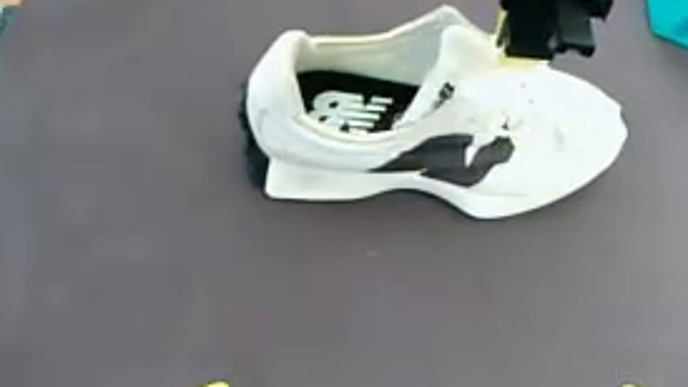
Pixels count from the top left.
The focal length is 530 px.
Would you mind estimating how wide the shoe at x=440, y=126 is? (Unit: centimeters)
It measures about 12.9 centimeters.

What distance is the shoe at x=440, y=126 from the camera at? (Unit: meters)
Approximately 0.319 meters.

